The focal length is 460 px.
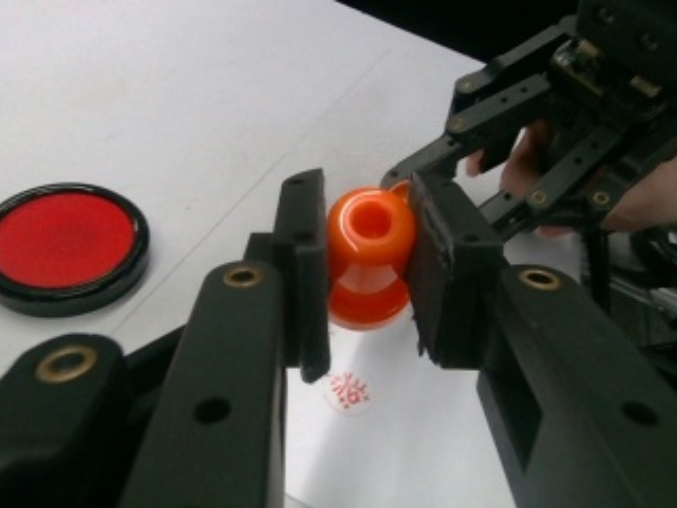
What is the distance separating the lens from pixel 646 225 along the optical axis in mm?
234

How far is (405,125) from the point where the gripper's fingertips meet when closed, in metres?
0.27

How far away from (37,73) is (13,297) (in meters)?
0.18

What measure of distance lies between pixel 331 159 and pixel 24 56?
0.21 meters

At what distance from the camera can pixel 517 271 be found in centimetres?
7.9

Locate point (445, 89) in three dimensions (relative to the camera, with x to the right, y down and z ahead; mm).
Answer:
(95, -147, 411)

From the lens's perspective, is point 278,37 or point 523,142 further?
point 278,37

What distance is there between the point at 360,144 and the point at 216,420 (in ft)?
0.93

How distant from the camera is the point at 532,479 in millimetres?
65

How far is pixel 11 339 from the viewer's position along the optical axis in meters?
0.17

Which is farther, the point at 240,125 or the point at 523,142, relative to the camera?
the point at 240,125

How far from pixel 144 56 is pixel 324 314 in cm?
31.6

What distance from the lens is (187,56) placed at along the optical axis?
0.34m

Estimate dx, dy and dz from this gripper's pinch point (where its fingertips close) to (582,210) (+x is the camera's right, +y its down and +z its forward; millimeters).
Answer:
(89, -12, 66)

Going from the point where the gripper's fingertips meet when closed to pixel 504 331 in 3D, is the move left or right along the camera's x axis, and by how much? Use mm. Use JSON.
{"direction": "right", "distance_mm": 23}

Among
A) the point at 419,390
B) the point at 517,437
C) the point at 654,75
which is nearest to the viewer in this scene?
the point at 517,437

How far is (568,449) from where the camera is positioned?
0.06 metres

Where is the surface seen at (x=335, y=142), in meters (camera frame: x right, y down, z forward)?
(-0.002, -0.076, 0.315)

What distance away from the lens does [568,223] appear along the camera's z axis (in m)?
0.18

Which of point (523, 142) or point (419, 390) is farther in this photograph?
point (523, 142)

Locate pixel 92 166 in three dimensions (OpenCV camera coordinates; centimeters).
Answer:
(-13.3, -4.7, 24.5)

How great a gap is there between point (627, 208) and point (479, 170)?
2.71 inches

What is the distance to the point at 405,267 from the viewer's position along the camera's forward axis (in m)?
0.10

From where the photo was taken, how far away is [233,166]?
0.896 ft

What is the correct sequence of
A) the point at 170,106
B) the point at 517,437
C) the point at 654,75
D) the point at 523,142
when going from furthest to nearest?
the point at 170,106, the point at 523,142, the point at 654,75, the point at 517,437

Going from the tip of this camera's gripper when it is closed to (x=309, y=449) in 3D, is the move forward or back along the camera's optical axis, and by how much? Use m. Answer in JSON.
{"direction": "forward", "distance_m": 0.069}

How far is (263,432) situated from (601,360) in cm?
4.4
